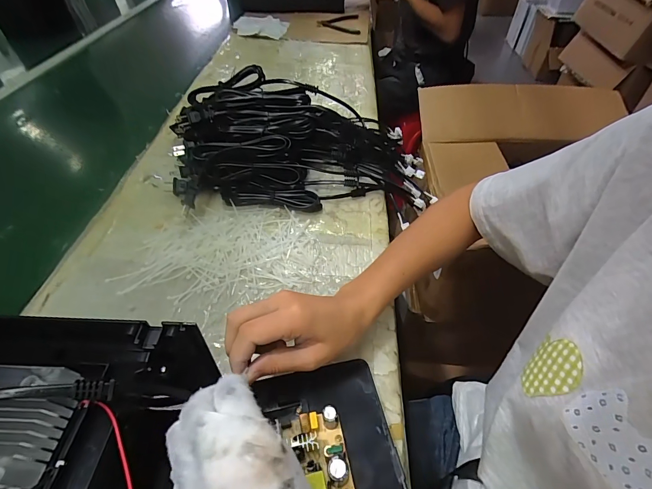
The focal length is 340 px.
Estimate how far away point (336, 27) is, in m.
1.07
